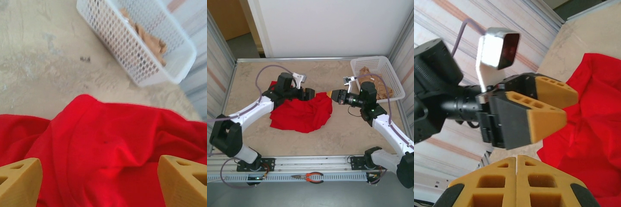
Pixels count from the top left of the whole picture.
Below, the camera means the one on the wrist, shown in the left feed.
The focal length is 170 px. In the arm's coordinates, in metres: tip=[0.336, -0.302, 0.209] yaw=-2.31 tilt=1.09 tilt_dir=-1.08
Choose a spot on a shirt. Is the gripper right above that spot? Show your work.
Shirt: at (107, 146)
Spot straight below the gripper: (25, 185)
Error right in the image ≈ 0.031 m
Error up in the image ≈ 0.023 m
Image right, in the arm's axes = (cos(yaw), sin(yaw)) = (cos(-2.31), sin(-2.31)) = (-0.674, -0.739)
Image up, in the arm's axes = (-sin(yaw), cos(yaw)) = (0.739, -0.674)
Move = error right · image right + error up · image up = 0.031 · (-0.674, -0.739) + 0.023 · (0.739, -0.674) = (-0.004, -0.038) m
Goal = tip + move = (0.336, -0.302) + (-0.004, -0.038) = (0.332, -0.340) m
Length of the move = √((-0.004)² + (-0.038)²) = 0.038 m
Lined up (within 0.02 m)? 0.038 ≥ 0.02, so no
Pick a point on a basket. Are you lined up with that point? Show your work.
Basket: at (142, 56)
Spot straight below the gripper: (25, 185)
Error right in the image ≈ 0.174 m
Error up in the image ≈ 0.262 m
Image right, in the arm's axes = (cos(yaw), sin(yaw)) = (cos(-2.31), sin(-2.31)) = (-0.674, -0.739)
Image up, in the arm's axes = (-sin(yaw), cos(yaw)) = (0.739, -0.674)
Move = error right · image right + error up · image up = 0.174 · (-0.674, -0.739) + 0.262 · (0.739, -0.674) = (0.076, -0.305) m
Goal = tip + move = (0.336, -0.302) + (0.076, -0.305) = (0.412, -0.607) m
Length of the move = √(0.076² + (-0.305)²) = 0.314 m
Lined up (within 0.02 m)? 0.314 ≥ 0.02, so no
